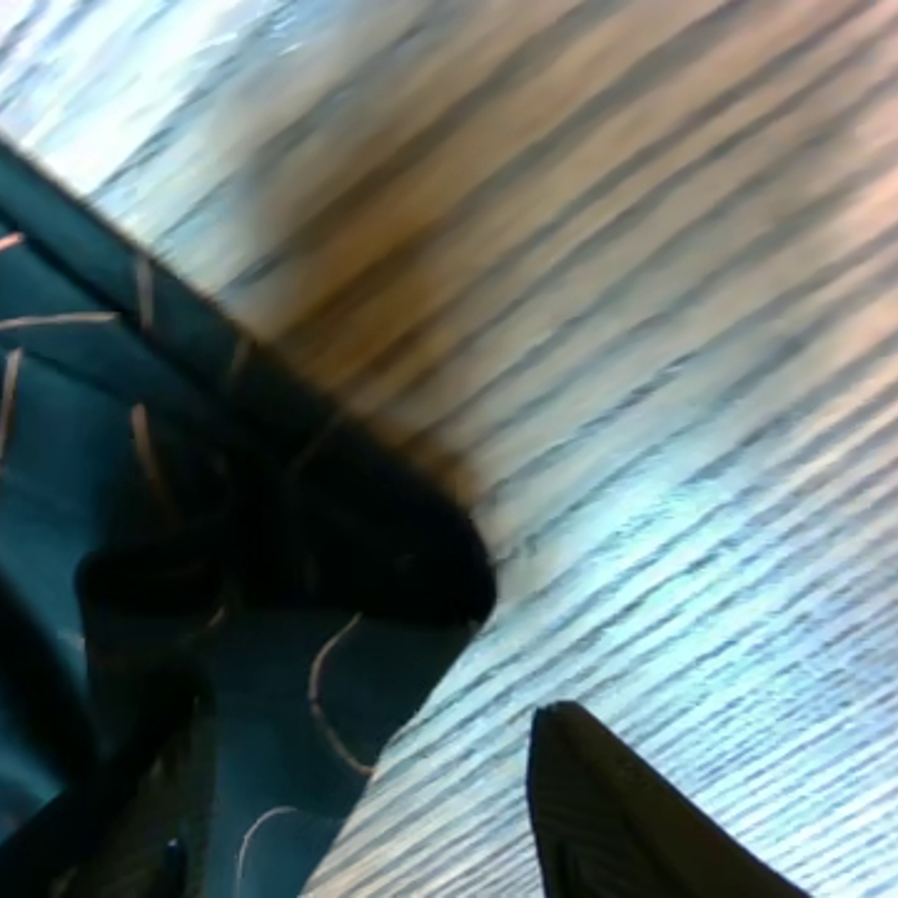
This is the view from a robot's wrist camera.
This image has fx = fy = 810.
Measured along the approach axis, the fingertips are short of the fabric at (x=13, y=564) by 0.8 inches.
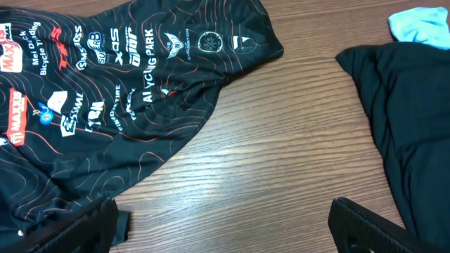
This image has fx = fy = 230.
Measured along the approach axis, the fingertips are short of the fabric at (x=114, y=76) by 10.9 inches.
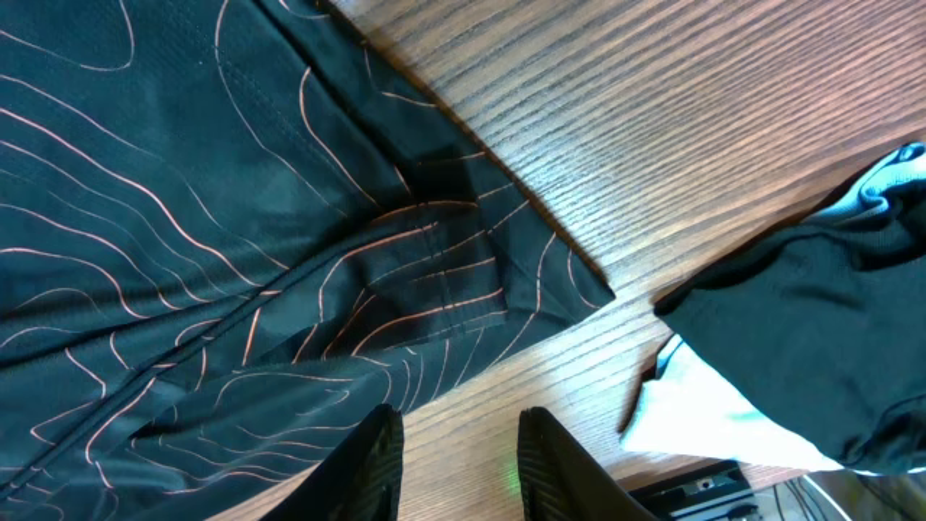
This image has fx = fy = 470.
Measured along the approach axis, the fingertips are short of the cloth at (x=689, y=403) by 4.6 inches.
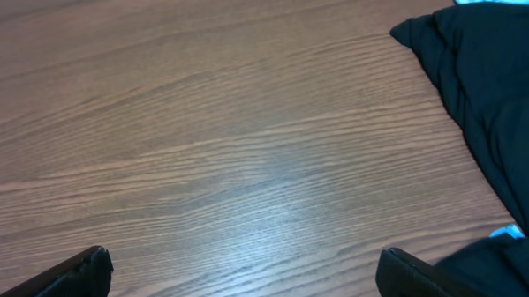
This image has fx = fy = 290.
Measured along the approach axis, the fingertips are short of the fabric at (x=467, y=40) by 12.1 inches.
